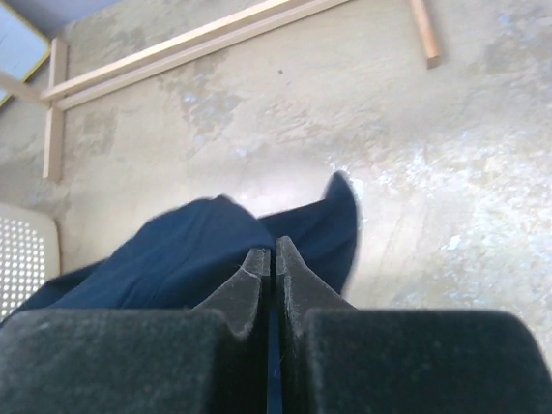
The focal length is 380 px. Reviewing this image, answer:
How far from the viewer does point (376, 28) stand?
47.1cm

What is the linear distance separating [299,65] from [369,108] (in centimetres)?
11.9

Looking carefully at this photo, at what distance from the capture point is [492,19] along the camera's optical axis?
42.0 centimetres

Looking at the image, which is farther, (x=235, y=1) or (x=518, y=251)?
(x=235, y=1)

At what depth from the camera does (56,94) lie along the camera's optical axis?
0.622 metres

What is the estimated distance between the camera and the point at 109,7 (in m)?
0.680

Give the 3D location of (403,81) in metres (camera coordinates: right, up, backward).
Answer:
(0.150, 0.148, -0.443)

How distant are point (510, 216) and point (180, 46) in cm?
48.8

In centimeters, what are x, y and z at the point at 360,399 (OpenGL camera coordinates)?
(0.7, -1.5, -3.0)

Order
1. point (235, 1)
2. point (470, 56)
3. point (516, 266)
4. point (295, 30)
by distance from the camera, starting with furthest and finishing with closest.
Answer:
point (235, 1), point (295, 30), point (470, 56), point (516, 266)

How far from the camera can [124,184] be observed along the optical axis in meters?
0.573

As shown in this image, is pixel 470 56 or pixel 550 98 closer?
pixel 550 98

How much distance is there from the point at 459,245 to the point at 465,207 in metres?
0.040

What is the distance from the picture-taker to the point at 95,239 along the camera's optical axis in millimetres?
572

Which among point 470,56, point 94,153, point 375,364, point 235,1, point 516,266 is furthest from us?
point 94,153

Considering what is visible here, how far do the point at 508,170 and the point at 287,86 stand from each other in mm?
281

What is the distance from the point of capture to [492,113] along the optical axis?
39.9 centimetres

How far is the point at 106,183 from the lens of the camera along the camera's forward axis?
58.7 cm

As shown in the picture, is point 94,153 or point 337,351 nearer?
point 337,351

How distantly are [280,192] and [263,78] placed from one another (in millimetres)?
165

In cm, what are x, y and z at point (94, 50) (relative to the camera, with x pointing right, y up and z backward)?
(-32.3, 27.8, -66.9)

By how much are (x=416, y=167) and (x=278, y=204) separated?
165 mm

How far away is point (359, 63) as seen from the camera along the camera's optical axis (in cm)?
47.0
